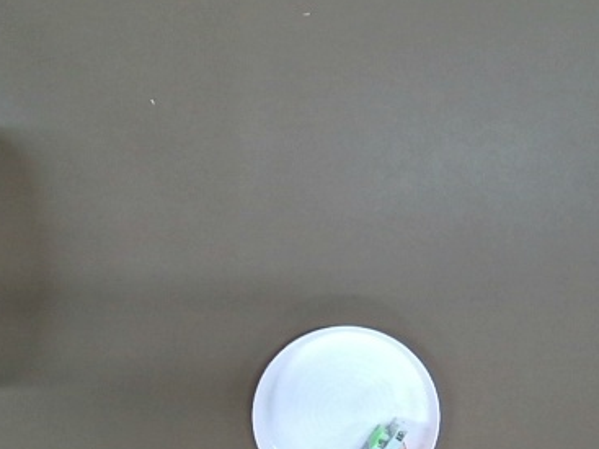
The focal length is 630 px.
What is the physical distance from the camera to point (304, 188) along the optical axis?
61.4cm

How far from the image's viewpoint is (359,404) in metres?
0.613

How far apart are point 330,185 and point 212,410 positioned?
25.3 centimetres

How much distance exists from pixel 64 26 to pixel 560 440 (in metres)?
0.626

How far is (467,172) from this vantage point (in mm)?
601

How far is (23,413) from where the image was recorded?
643 millimetres

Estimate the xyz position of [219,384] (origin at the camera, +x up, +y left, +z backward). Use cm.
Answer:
(-16.1, 8.0, -62.7)

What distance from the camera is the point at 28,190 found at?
637 mm

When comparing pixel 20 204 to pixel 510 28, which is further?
pixel 20 204

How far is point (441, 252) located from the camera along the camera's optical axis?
0.605 meters

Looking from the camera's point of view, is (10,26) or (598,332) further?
(10,26)

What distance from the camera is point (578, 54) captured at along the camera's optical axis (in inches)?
23.23

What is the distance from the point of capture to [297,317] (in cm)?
61.8

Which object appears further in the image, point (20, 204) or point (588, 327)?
point (20, 204)

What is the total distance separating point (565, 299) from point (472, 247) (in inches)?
4.17

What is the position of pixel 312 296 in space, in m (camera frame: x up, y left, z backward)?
(-0.071, -0.013, -0.617)

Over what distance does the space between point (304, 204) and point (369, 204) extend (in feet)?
0.205

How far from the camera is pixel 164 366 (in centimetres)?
63.0

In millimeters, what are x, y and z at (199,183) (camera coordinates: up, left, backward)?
(37, 94, -623)

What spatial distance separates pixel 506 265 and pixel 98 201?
40.0cm

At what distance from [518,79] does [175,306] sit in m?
0.394
